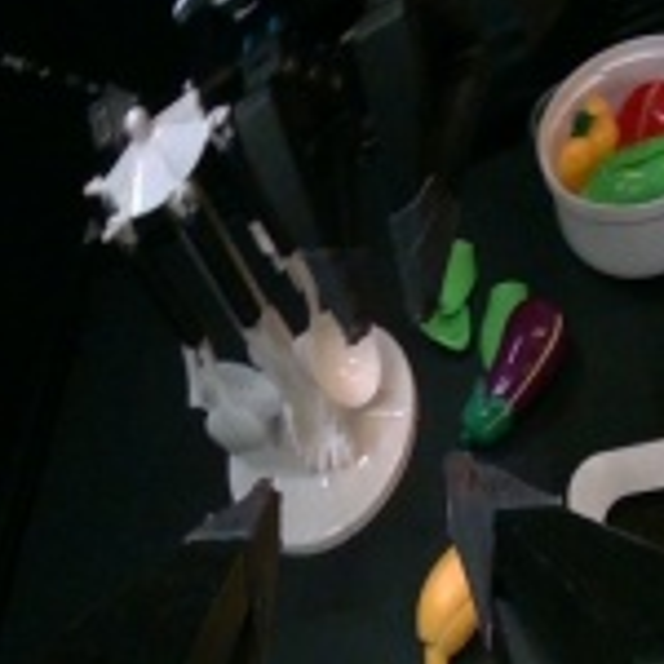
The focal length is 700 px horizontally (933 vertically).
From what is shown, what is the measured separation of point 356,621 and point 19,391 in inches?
14.37

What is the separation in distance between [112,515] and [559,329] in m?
0.348

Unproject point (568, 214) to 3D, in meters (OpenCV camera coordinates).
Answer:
(0.152, -0.056, 0.444)

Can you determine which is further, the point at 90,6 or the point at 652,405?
the point at 90,6

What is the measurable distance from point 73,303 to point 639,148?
0.524 meters

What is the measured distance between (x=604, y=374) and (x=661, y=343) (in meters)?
0.037

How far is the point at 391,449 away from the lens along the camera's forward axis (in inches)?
17.50

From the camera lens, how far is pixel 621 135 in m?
0.451

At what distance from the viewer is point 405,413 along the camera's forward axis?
1.490 feet

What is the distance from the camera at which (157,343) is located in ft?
2.032

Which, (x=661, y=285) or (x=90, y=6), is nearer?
(x=661, y=285)

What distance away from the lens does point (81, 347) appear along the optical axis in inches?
26.16

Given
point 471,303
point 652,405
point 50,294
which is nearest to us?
point 652,405

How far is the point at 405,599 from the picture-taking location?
40.1 cm

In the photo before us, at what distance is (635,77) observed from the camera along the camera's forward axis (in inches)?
18.71

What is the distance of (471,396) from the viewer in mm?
431

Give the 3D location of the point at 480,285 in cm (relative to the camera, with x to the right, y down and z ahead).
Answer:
(10.7, -2.5, 50.1)

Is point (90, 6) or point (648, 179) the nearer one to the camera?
point (648, 179)

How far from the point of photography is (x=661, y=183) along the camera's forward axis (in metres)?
0.413

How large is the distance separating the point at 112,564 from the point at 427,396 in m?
0.251

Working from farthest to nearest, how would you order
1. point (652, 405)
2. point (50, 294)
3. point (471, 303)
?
point (50, 294) → point (471, 303) → point (652, 405)

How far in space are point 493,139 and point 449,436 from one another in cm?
21.6

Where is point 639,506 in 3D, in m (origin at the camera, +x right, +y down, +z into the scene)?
(0.156, 0.066, 0.342)
